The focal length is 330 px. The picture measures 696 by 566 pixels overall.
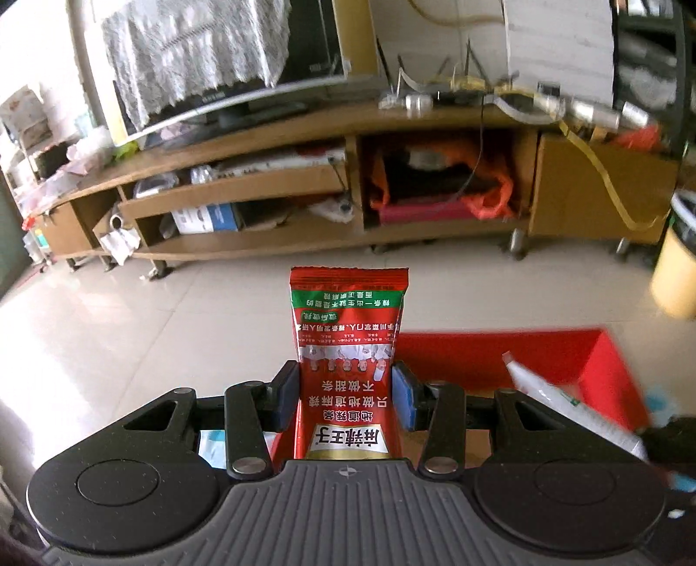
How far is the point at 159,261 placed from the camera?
96.3 cm

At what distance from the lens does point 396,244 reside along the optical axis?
0.913m

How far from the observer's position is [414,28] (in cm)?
69.7

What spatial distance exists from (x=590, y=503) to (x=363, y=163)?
0.718m

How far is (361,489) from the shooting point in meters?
0.053

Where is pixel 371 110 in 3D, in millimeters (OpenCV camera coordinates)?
(55, -425, 663)

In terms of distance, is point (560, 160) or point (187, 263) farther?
point (187, 263)

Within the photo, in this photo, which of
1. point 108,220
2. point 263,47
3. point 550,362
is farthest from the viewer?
point 108,220

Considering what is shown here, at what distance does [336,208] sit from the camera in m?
0.853

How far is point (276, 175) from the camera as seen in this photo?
64.8 cm

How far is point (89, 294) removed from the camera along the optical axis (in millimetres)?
1021

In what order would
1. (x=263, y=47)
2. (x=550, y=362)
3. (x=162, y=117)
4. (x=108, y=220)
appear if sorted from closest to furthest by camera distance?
(x=550, y=362) → (x=263, y=47) → (x=162, y=117) → (x=108, y=220)

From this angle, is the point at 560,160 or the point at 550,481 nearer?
the point at 550,481

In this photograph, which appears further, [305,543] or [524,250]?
[524,250]

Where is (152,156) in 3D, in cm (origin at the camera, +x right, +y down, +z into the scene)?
(-60.8, -43.2, 81.8)

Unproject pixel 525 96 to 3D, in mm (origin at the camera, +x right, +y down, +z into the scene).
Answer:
(427, -476, 589)

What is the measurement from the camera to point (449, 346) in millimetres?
273

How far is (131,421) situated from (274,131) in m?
0.722

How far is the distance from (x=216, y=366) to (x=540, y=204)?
80.7cm

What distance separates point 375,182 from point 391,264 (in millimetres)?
242

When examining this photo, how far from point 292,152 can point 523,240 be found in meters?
0.616

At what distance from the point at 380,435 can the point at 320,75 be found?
0.836 meters

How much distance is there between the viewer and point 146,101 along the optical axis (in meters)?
0.738
